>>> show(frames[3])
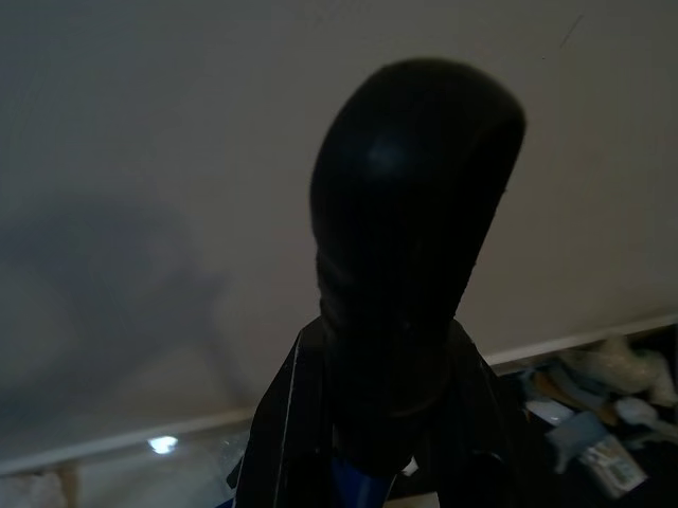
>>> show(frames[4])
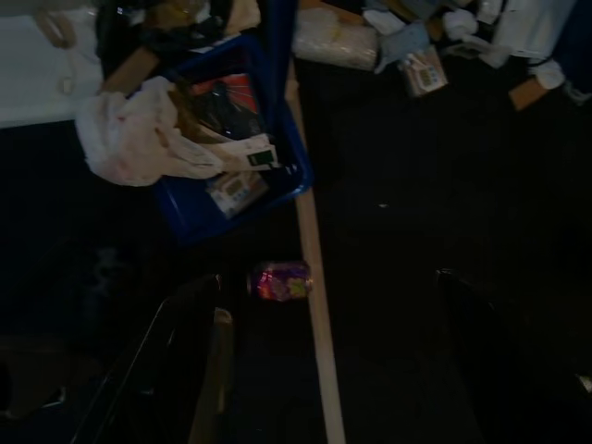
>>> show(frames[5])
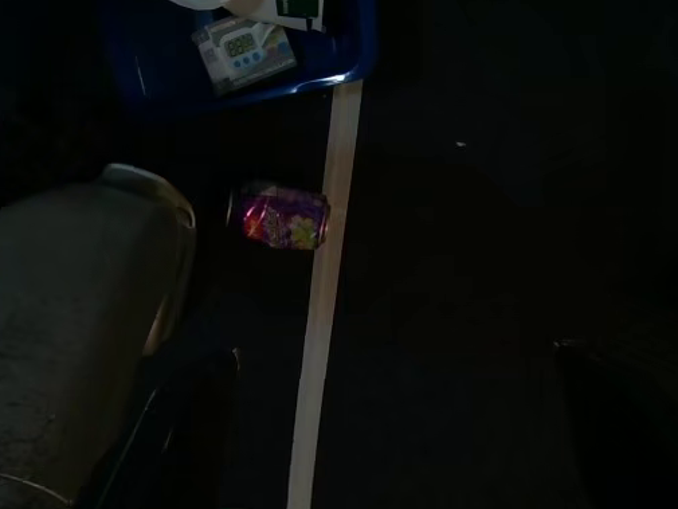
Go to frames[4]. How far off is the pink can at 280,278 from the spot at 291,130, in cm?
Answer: 20.6 cm.
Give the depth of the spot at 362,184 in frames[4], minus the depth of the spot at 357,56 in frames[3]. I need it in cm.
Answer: 38.4 cm.
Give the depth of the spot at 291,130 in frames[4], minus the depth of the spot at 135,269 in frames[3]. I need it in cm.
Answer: 19.1 cm.
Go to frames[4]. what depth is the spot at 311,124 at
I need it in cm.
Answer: 57.4 cm.
